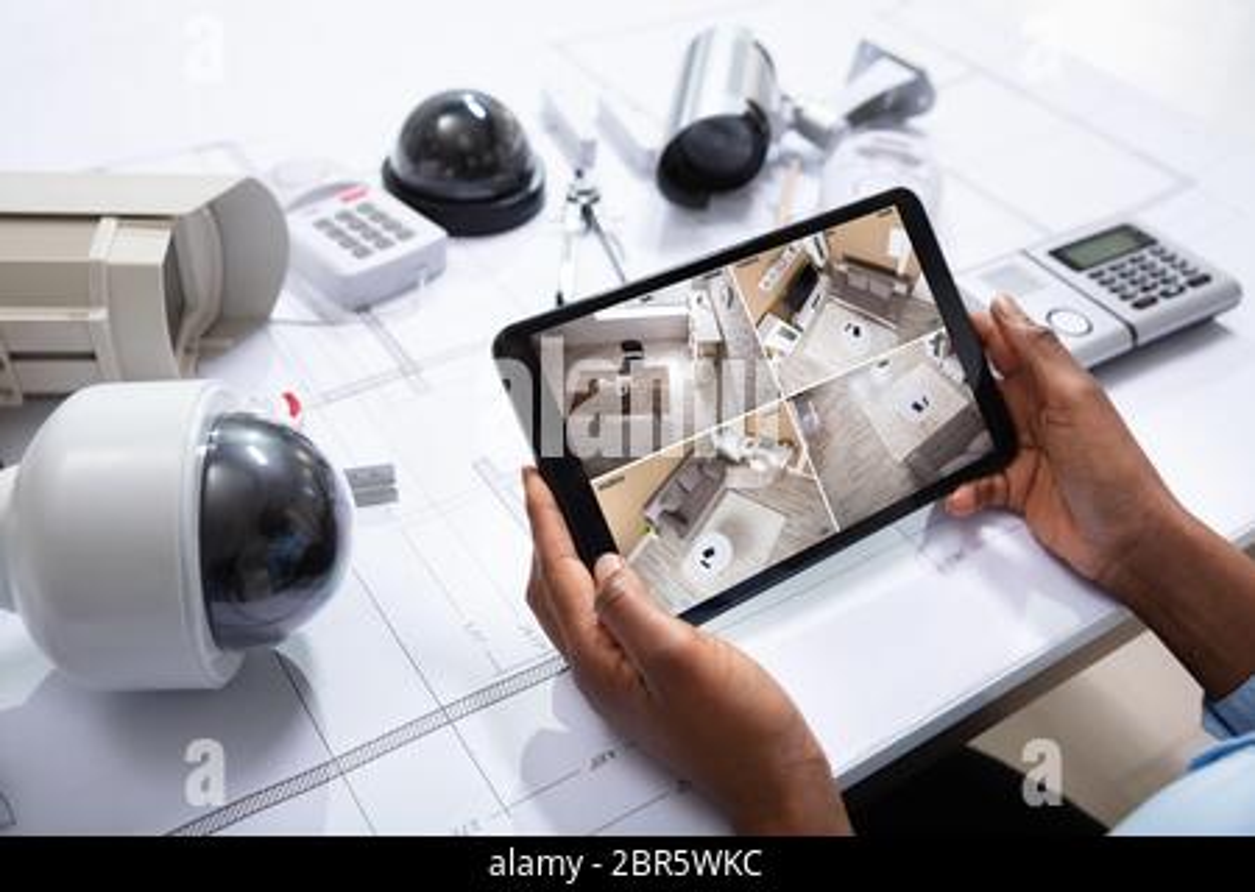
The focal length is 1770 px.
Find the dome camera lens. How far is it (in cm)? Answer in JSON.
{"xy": [269, 531], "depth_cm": 79.1}
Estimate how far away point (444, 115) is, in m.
1.106
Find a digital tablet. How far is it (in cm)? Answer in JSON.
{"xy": [757, 402], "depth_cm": 89.4}
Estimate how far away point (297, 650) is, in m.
0.868
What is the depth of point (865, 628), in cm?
89.6
